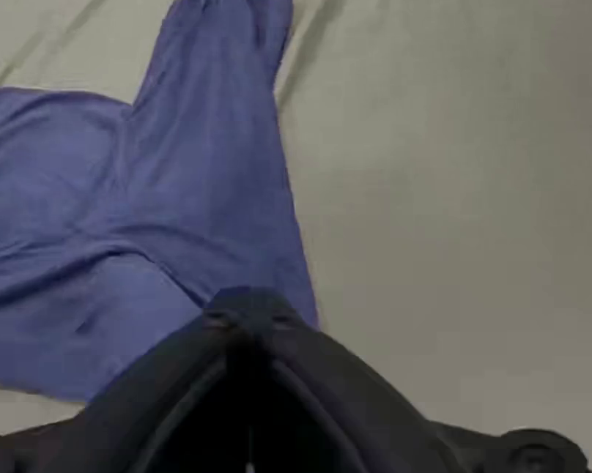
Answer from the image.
Question: Give the depth of the point at (76,346) relative to the camera.
Answer: The depth is 25.3 cm.

Question: Find the distance between the point at (51,351) and the point at (215,121).
Answer: Straight line: 22.0 cm.

Question: I'd like the distance from the camera to the point at (579,356).
Answer: Roughly 23.6 cm.

Question: Which lies at the greater depth: the point at (220,269) or the point at (215,126)?
Answer: Looks like the point at (215,126).

Question: Would you say the point at (215,121) is behind the point at (51,351), depth-wise, from the camera's view? Write 1 for yes and 0 for no.
Answer: 1

Question: Tell me how far into the scene the point at (389,229) sits, measured from the camera.
Answer: Maybe 29.0 cm.

